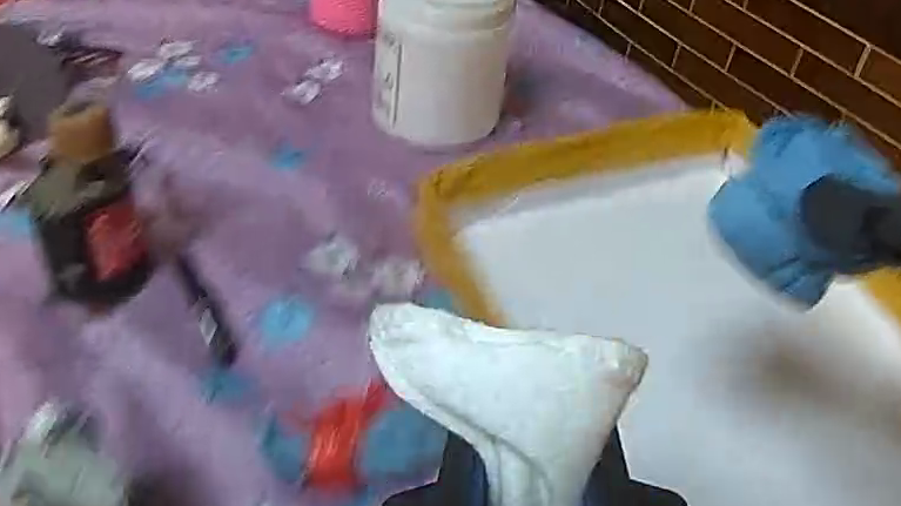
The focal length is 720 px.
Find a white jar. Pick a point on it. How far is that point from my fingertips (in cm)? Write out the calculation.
Where the fingertips would meet: pixel (531, 430), depth ≈ 13.1 cm
White jar: pixel (442, 48), depth ≈ 40.9 cm
Ahead = object depth - fingertip depth = 40.9 - 13.1 = 27.8 cm
Right of the fingertips ≈ -5.3 cm
Down from the fingertips ≈ -14.8 cm
Total distance = √(ahead² + right² + down²) = √(27.8² + (-5.3)² + (-14.8)²) = 31.9 cm
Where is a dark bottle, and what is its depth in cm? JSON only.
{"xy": [89, 229], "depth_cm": 28.7}
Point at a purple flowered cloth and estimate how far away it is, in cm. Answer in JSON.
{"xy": [278, 181], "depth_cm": 40.3}
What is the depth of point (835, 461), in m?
0.323
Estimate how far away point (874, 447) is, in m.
0.330
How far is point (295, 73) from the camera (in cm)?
49.7
